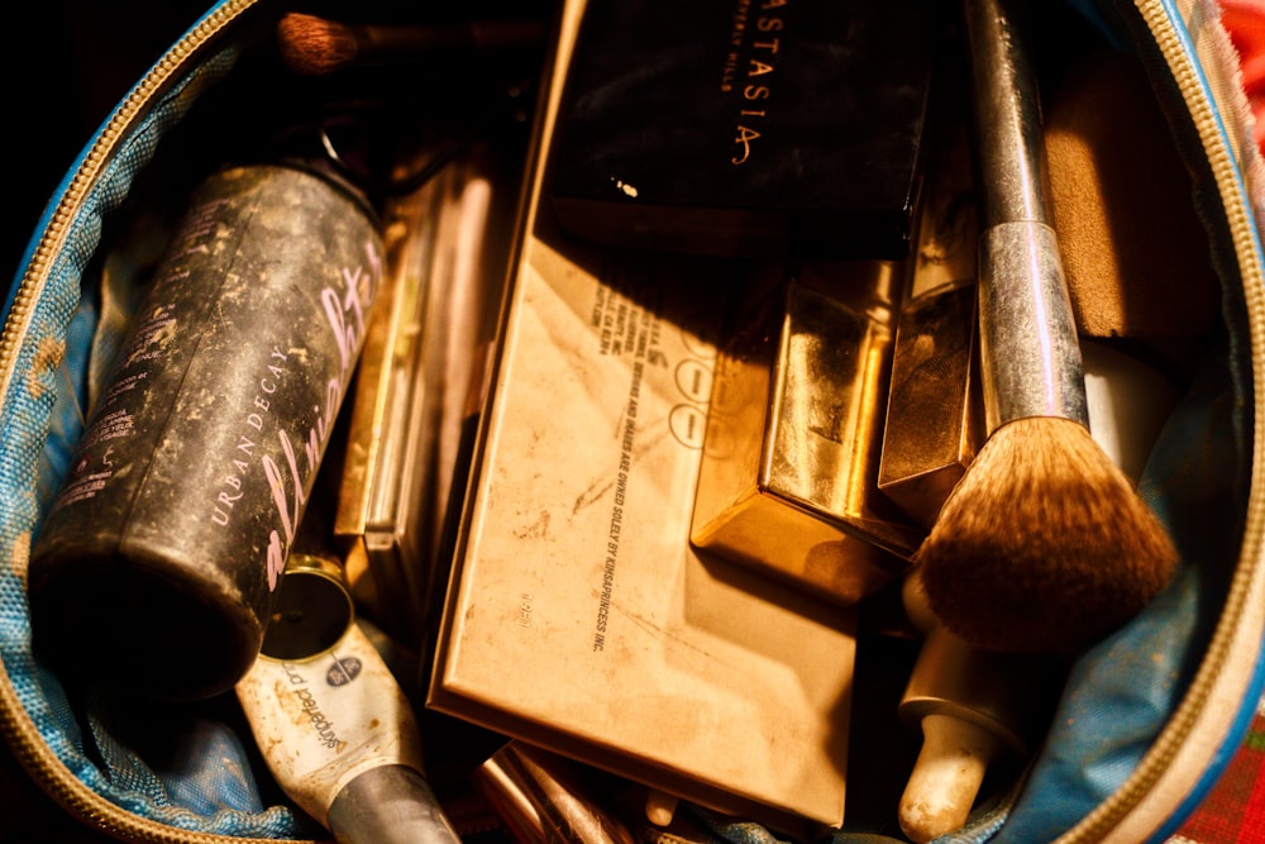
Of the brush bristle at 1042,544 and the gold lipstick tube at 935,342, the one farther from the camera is the gold lipstick tube.
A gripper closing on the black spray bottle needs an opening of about 4.5 cm.
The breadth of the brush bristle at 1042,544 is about 4.3 cm.
